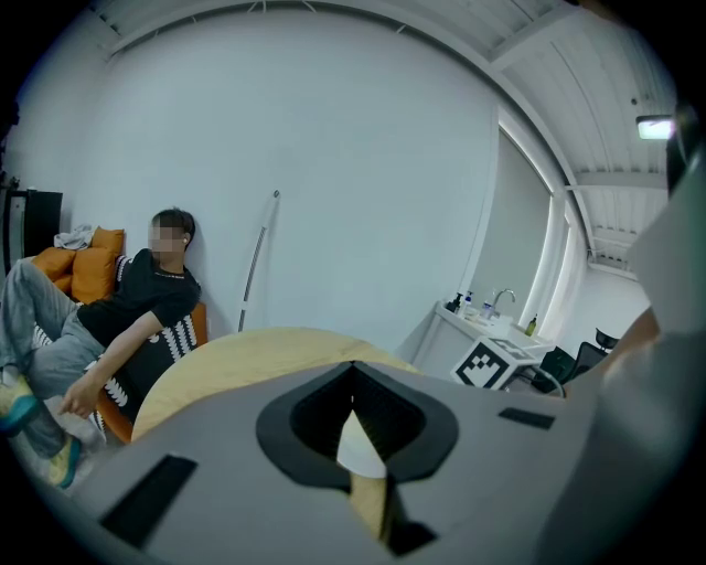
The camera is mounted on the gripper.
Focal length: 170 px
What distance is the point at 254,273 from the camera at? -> ~71 centimeters
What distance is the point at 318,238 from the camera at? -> ~73 centimeters
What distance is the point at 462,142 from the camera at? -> ~71 centimeters
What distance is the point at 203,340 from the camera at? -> ~69 centimeters
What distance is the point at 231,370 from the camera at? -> ~26 centimeters
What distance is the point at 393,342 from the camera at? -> ~96 centimeters
